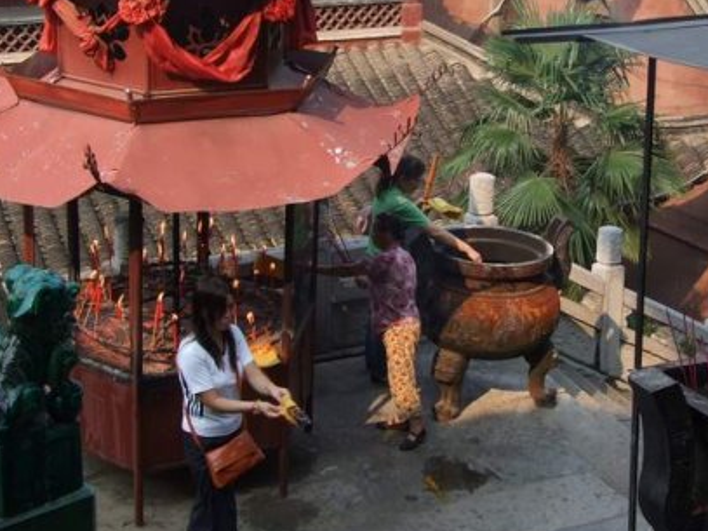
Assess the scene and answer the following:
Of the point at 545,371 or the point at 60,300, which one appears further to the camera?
the point at 545,371

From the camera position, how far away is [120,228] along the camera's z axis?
924 cm

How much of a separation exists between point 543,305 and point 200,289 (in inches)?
107

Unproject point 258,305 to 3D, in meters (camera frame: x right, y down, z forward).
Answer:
(-0.55, 0.23, 8.25)

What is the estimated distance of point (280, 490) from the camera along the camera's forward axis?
24.7 feet

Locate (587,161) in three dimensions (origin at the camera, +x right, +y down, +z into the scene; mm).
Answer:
(2452, -1095, 14640)

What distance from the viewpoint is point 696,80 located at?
69.1 ft

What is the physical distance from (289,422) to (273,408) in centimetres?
46

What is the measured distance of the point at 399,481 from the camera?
7.71 metres

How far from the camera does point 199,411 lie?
6.31 meters

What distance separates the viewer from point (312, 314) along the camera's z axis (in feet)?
26.4

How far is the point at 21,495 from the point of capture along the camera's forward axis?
176 inches

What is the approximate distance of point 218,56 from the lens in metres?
7.26

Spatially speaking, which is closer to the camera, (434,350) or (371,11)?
(434,350)

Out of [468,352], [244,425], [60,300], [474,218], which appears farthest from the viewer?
[474,218]

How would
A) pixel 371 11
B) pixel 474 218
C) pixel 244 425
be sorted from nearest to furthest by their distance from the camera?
pixel 244 425, pixel 474 218, pixel 371 11

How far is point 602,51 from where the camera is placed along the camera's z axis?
46.6ft

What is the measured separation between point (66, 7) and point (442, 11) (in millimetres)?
20724

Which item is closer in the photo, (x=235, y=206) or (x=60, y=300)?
(x=60, y=300)

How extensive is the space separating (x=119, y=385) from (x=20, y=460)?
9.21 feet

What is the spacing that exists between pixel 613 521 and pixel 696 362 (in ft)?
5.66

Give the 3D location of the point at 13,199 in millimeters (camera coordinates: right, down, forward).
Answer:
(-1698, -333, 7111)

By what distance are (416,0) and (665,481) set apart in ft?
40.8
